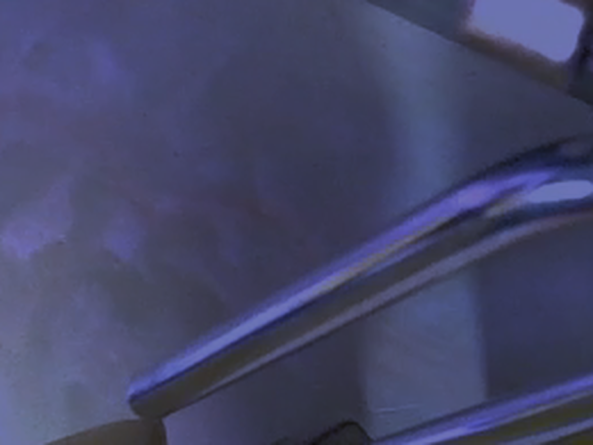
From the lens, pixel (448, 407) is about 10.2 centimetres away.
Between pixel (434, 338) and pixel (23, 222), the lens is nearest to pixel (434, 338).
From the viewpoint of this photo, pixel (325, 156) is 10.9 centimetres away.
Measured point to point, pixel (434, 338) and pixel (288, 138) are 3.0 centimetres apart.
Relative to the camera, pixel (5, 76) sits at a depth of 13.1 centimetres.
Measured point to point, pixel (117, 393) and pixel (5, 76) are 4.9 centimetres apart.
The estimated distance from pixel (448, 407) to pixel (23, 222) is 6.5 centimetres.
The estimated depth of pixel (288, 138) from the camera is 11.2 centimetres.
